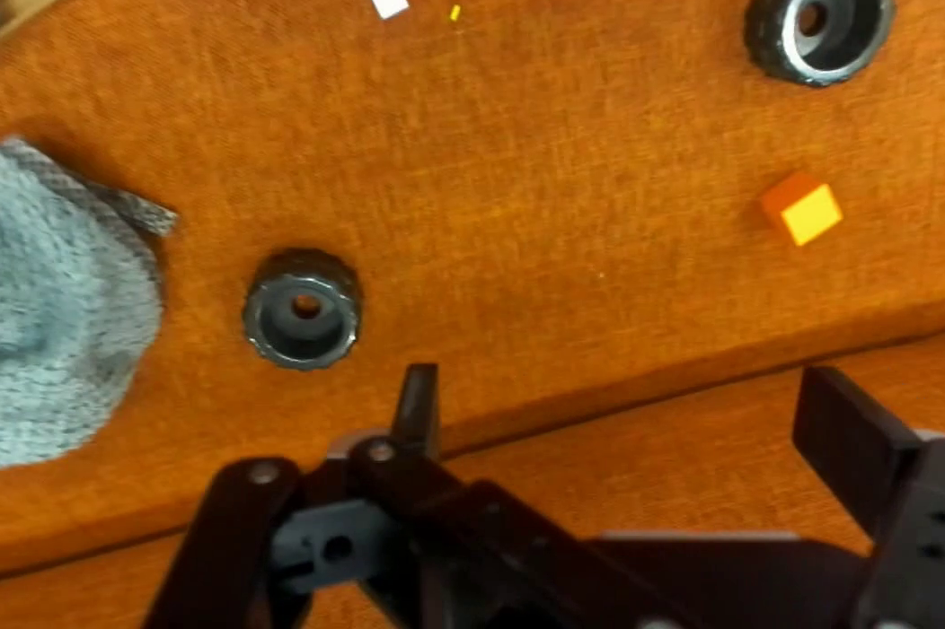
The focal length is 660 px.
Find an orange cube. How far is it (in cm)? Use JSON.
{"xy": [804, 210], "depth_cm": 34.9}
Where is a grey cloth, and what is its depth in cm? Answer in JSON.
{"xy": [40, 314], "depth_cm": 29.2}
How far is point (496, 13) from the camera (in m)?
0.30
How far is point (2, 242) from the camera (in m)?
0.28
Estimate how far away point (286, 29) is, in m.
0.29
